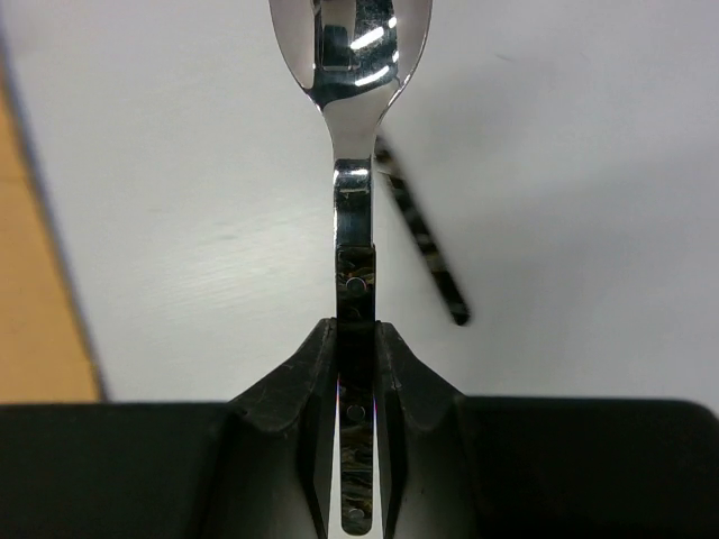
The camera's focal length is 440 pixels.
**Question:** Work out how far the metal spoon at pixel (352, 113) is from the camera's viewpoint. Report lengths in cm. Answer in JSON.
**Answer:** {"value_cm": 12.7}

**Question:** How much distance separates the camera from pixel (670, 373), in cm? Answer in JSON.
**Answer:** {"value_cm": 25.4}

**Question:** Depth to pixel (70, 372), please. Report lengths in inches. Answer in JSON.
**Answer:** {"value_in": 10.9}

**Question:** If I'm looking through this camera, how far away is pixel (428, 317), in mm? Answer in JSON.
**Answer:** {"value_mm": 262}

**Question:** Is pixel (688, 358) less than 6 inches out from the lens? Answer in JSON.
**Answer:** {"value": false}

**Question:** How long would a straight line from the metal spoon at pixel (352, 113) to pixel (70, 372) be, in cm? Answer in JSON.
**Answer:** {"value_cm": 26.0}

